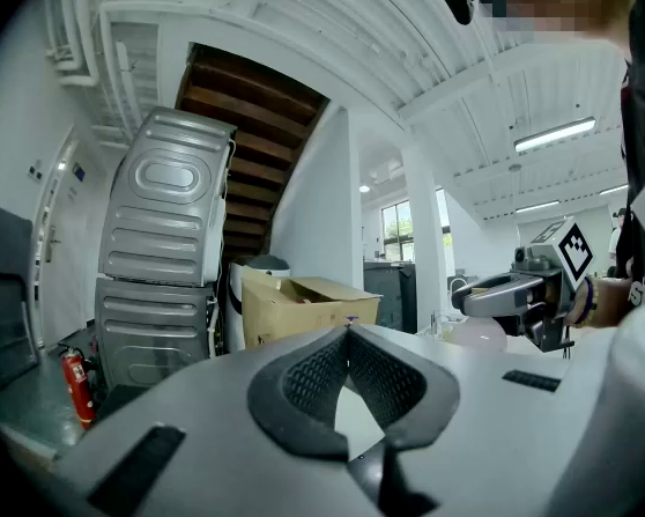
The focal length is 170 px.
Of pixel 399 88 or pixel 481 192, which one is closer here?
pixel 399 88

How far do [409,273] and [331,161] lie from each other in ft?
4.615

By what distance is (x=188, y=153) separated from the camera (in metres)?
0.641

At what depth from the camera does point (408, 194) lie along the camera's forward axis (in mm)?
1665

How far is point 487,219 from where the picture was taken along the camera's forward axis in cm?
442.2

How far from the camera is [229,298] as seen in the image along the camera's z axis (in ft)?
4.701

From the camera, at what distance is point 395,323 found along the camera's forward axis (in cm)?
145.2

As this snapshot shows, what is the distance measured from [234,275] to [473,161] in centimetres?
371.7

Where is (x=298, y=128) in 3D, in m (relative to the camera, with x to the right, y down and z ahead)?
(-0.263, -1.280, 1.472)

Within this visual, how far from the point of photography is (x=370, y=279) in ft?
4.332

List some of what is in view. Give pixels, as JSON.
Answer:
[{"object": "bottle", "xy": [479, 332]}]

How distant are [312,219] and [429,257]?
45.57 inches

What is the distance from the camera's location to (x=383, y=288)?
1.404 metres

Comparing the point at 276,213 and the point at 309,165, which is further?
the point at 276,213

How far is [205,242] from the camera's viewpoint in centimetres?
70.6

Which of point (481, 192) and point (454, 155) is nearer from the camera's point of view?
point (454, 155)

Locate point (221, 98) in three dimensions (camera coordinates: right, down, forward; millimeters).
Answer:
(-898, -1309, 1032)

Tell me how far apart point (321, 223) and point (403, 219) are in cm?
382.4
